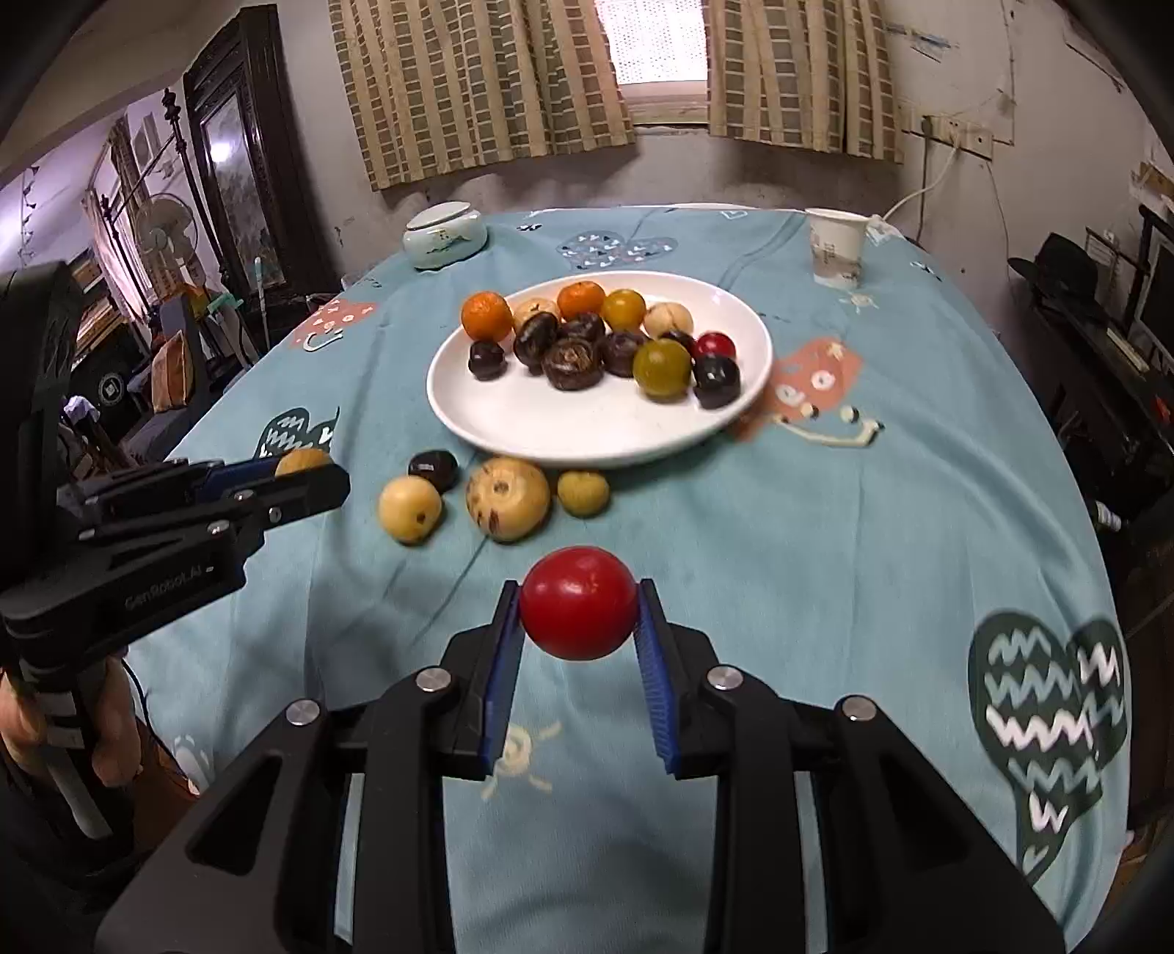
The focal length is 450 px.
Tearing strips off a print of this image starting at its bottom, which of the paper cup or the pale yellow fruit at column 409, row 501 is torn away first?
The pale yellow fruit
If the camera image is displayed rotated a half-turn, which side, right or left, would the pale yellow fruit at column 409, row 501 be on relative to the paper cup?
Right
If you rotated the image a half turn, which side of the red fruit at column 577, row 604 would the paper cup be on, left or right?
Left
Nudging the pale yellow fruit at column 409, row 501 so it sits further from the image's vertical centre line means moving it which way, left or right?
Left
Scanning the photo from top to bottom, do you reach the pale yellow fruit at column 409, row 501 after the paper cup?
Yes
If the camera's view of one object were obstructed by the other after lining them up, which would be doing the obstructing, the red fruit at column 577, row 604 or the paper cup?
The red fruit
